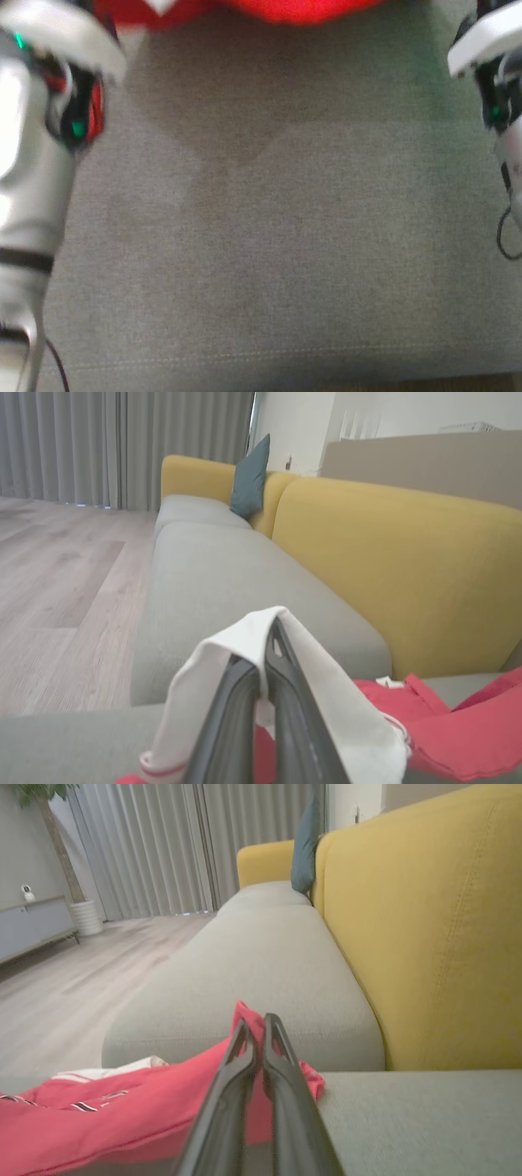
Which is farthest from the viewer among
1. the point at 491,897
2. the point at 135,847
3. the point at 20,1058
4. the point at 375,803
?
the point at 135,847

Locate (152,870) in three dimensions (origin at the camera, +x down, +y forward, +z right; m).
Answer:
(-1.393, 3.473, -1.371)

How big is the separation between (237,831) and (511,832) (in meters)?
3.400

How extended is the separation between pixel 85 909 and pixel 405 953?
3396mm

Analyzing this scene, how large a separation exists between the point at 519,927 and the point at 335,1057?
0.296m

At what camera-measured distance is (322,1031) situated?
18.15 inches

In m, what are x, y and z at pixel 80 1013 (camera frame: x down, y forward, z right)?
(0.173, 1.330, -0.917)

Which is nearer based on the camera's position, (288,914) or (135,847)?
(288,914)

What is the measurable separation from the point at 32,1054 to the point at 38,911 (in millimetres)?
1838

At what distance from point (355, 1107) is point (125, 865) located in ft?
13.206

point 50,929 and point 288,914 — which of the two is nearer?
point 288,914

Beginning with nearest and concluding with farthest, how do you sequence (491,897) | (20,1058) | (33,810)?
1. (491,897)
2. (20,1058)
3. (33,810)

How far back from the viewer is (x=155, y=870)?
11.405ft

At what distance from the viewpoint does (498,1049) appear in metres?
0.365

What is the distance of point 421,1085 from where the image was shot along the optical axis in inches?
11.55

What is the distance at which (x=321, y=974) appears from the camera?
617 millimetres

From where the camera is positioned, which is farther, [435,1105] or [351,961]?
[351,961]

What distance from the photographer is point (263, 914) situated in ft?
4.056

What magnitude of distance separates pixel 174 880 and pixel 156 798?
880 mm

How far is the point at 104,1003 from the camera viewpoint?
1.417 metres

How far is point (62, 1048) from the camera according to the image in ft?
3.519

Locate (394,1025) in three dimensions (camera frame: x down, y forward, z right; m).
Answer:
(0.080, 0.465, 0.233)

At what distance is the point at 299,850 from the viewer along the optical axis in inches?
63.52
